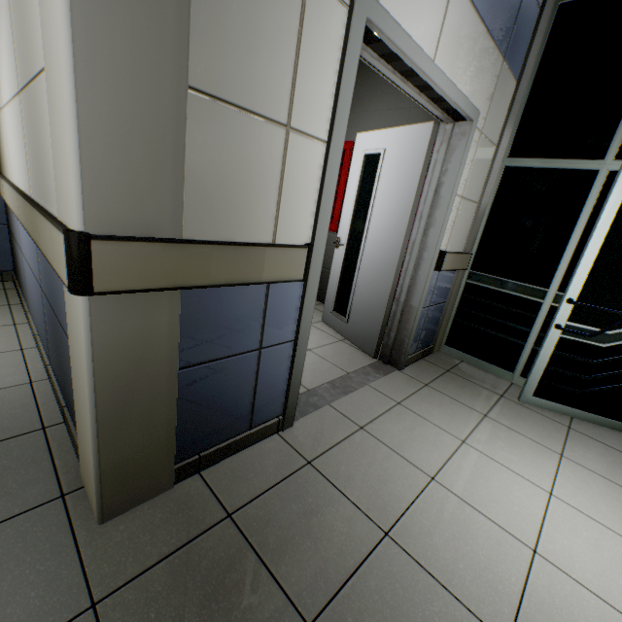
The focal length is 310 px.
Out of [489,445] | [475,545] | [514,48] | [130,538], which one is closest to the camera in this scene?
[130,538]

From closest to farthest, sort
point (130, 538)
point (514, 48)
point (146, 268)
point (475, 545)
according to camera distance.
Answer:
point (146, 268) → point (130, 538) → point (475, 545) → point (514, 48)

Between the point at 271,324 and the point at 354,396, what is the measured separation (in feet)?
3.82

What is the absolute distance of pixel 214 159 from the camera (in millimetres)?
1096

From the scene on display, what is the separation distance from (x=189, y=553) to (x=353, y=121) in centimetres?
439

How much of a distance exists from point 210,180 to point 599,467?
115 inches

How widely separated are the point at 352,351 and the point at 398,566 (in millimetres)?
2015

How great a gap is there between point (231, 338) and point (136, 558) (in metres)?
0.88

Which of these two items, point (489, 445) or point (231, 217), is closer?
point (231, 217)

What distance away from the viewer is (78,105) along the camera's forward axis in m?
0.78

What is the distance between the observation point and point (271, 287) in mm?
1489

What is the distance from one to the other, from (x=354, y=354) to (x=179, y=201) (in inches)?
95.0

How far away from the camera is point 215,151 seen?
1088 millimetres

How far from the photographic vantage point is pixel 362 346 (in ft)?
10.5

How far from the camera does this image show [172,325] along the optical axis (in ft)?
3.83

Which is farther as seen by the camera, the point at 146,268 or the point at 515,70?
the point at 515,70

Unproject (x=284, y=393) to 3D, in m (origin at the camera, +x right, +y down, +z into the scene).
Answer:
(-0.16, 0.49, 1.84)

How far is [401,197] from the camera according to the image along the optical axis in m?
2.70

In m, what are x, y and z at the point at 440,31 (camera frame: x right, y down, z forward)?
(0.72, -1.55, 1.73)

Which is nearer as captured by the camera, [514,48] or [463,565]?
[463,565]

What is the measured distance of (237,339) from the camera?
1451mm

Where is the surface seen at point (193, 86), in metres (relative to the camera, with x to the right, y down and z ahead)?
(-0.37, -0.70, 0.98)

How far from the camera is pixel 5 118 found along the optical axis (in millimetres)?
2145
